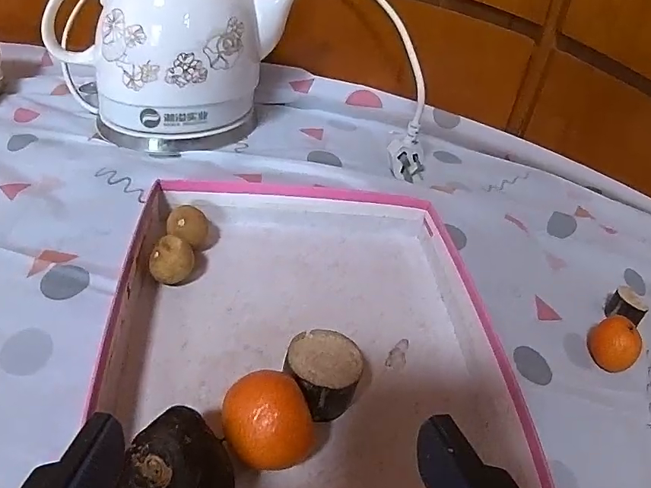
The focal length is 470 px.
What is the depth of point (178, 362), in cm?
22.4
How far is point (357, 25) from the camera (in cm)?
42.6
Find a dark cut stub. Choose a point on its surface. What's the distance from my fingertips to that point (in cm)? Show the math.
Where the fingertips would meet: pixel (267, 412), depth ≈ 13.1 cm
Dark cut stub: pixel (324, 373), depth ≈ 19.5 cm
Ahead = object depth - fingertip depth = 19.5 - 13.1 = 6.4 cm
Right of the fingertips ≈ 2.4 cm
Down from the fingertips ≈ 0.0 cm
Straight-line distance = √(ahead² + right² + down²) = √(6.4² + 2.4² + 0.0²) = 6.8 cm
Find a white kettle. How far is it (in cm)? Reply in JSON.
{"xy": [178, 54], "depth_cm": 32.2}
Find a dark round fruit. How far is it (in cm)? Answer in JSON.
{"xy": [174, 483], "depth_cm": 15.1}
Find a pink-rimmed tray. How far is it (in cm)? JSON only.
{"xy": [475, 312], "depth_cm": 23.7}
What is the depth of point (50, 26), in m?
0.337
